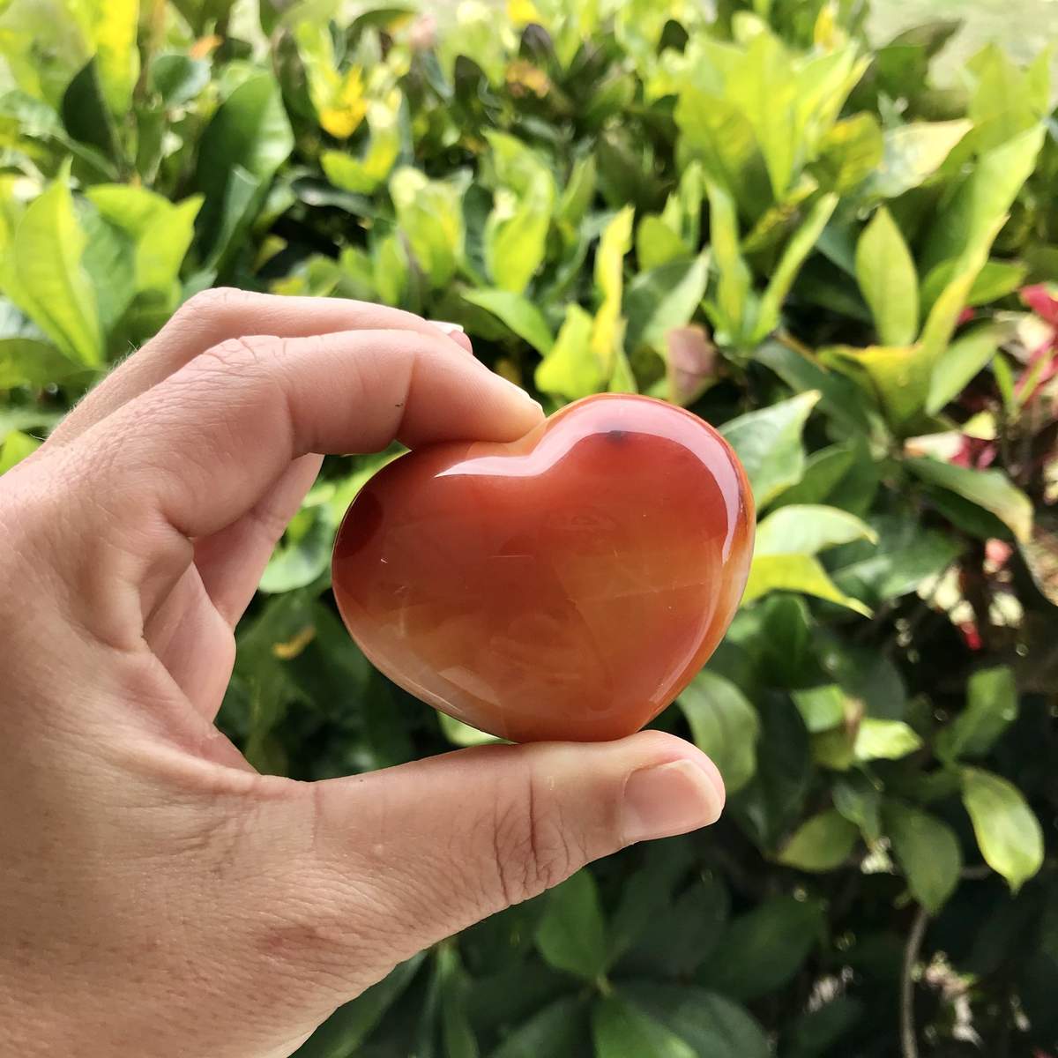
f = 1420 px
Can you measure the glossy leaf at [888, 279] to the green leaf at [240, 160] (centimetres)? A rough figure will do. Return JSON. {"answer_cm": 27}
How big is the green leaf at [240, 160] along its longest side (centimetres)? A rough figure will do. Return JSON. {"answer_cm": 8}
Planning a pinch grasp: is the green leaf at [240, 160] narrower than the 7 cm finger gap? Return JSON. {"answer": true}
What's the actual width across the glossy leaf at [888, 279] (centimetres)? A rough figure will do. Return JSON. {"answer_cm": 2}
